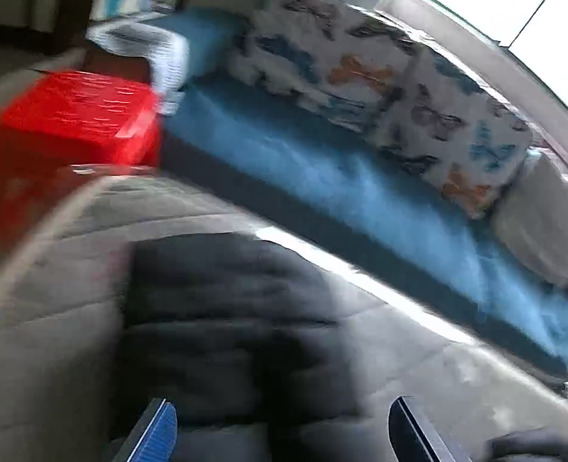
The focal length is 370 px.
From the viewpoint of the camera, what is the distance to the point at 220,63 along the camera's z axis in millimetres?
1274

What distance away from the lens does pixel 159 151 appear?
0.87 metres

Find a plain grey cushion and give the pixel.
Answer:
(549, 224)

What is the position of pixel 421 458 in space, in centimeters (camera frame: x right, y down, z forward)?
(3.5, 5.5, 7.4)

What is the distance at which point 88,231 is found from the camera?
20.2cm

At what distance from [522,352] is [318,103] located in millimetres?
1183

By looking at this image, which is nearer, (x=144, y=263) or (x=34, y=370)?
(x=34, y=370)

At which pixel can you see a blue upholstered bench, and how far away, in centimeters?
(311, 159), 108.5 centimeters

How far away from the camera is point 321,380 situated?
0.574ft

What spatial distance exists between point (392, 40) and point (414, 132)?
0.38 m

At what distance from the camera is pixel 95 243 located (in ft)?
0.65

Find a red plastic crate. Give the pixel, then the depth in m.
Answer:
(73, 129), 0.570 m

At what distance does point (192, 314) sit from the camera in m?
0.18

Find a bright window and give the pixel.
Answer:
(549, 28)

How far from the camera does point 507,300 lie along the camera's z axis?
1.13 metres

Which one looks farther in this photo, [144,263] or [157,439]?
[144,263]

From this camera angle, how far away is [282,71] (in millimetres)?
1289

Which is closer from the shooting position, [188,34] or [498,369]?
[498,369]

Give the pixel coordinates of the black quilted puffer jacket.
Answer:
(222, 343)

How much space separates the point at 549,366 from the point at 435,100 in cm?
112.1

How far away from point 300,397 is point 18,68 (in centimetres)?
216.9

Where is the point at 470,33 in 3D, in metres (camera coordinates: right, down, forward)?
(1.083, -1.236, 1.761)
